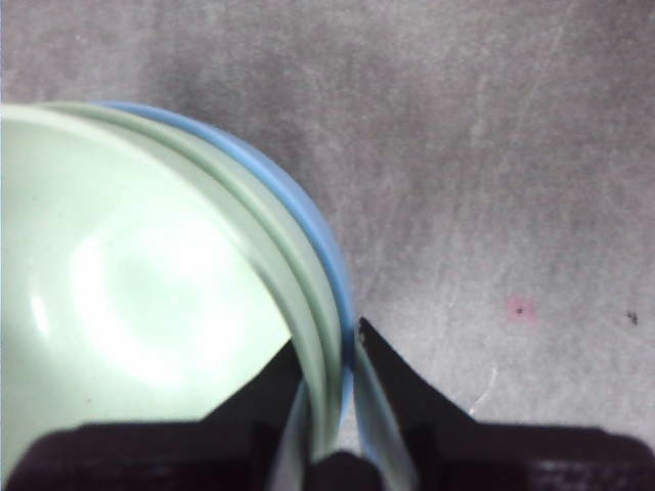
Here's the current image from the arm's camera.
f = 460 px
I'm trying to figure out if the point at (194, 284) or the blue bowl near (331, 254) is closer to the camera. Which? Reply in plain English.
From the camera's viewpoint, the closer of the point at (194, 284) and the blue bowl near (331, 254) is the blue bowl near (331, 254).
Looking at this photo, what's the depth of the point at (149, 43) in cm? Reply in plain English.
The depth of the point at (149, 43) is 20.5 cm.
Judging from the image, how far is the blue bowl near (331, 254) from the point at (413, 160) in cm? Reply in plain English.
The blue bowl near (331, 254) and the point at (413, 160) sit about 7.3 cm from each other.
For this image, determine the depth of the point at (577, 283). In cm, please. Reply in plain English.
From where the picture was taken, the point at (577, 283) is about 16.9 cm away.
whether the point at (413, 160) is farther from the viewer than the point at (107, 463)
yes
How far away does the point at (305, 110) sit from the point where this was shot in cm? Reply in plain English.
The estimated depth of the point at (305, 110) from the camera is 19.0 cm.
